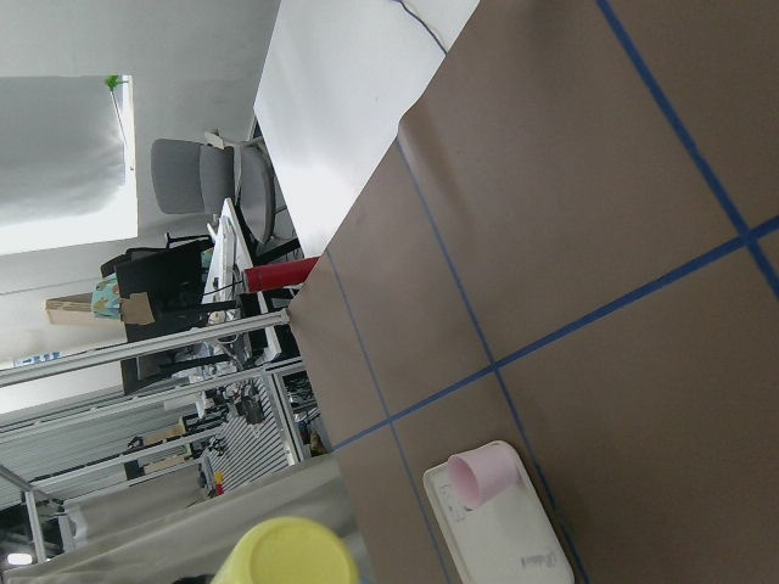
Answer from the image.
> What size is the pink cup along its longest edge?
around 98 millimeters
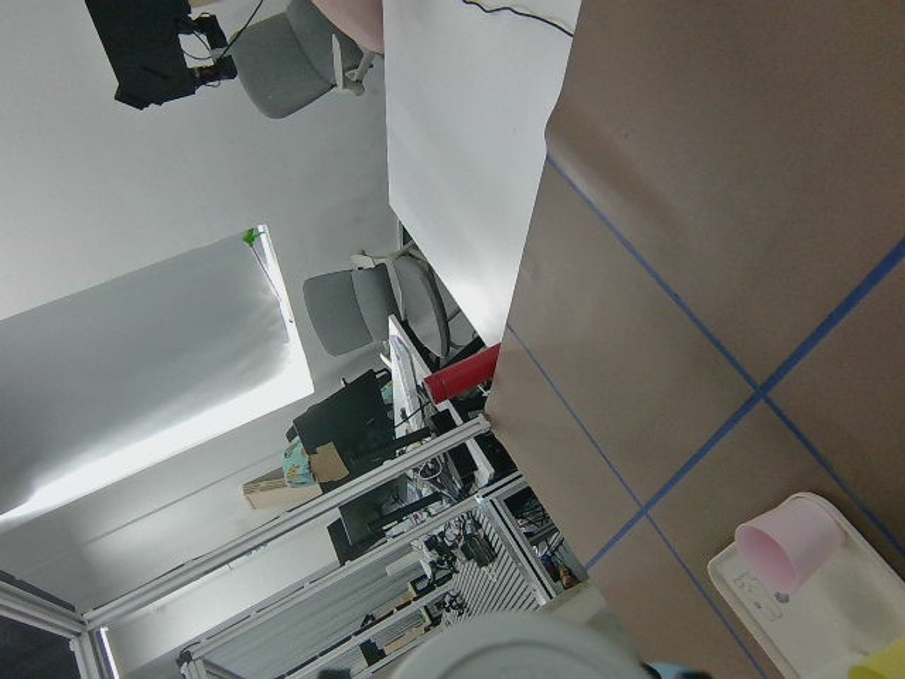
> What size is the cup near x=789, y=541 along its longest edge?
around 95 millimeters
